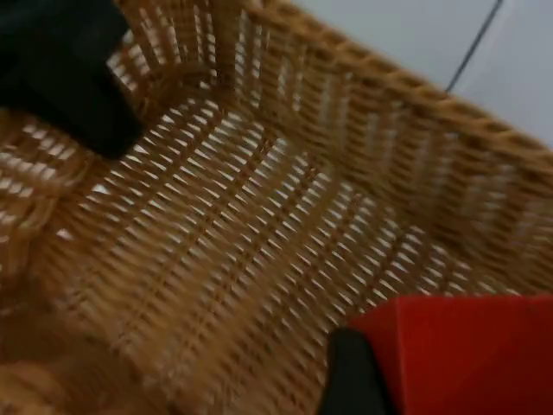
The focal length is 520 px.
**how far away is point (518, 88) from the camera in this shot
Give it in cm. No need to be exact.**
38

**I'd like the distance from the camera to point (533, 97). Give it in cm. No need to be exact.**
38

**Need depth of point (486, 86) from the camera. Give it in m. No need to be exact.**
0.40

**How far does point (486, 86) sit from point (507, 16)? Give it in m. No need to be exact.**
0.06

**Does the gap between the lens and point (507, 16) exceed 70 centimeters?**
no

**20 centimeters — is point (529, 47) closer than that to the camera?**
no

